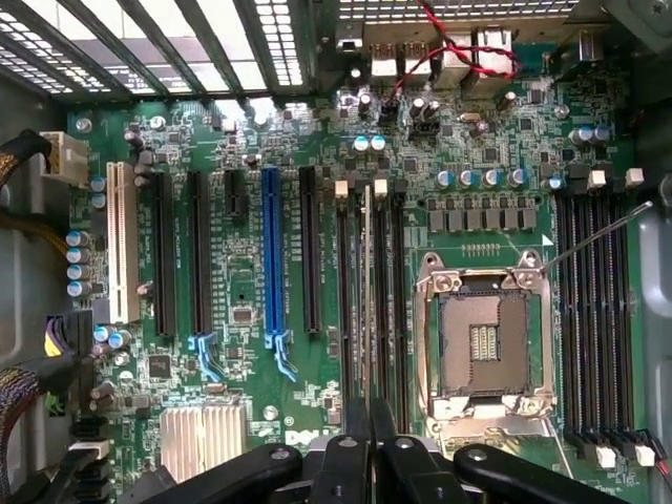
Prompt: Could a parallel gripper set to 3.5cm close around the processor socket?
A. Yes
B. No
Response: B

